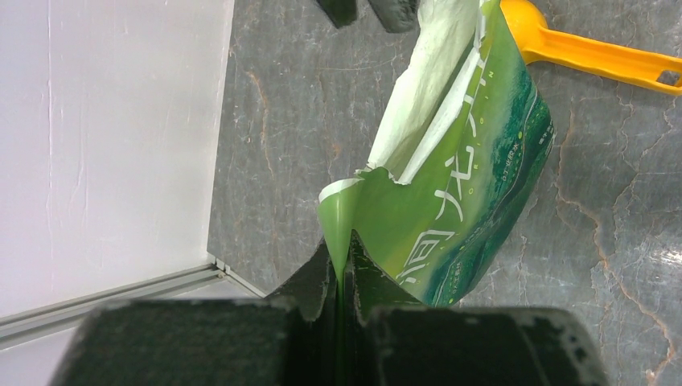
1. What's the depth of point <60, 333> in this frame? A rough figure will do.
0.49 m
2. what depth is point <484, 83> at
A rough figure will do.
0.19 m
3. I want to know how far point <340, 253> is from the camera. A rough figure will do.
0.11 m
4. Estimate depth: point <299, 39>. A rough figure will do.
0.49 m
5. Point <57, 136> is how far from the camera? A rough figure will do.
0.46 m
